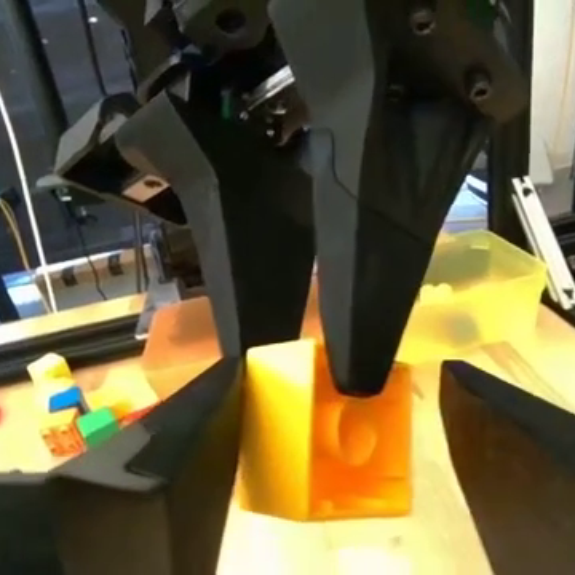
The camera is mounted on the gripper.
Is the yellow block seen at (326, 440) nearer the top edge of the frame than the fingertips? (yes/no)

No.

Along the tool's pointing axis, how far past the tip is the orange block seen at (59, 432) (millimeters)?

The approach depth from the fingertips to the orange block seen at (59, 432) is about 285mm.

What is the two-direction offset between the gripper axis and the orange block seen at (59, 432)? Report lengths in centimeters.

The in-plane displacement from the gripper axis to the orange block seen at (59, 432) amounts to 20.7cm left and 21.3cm down.

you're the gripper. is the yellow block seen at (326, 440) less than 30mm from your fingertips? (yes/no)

Yes.

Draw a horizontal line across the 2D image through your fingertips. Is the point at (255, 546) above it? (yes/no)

No.

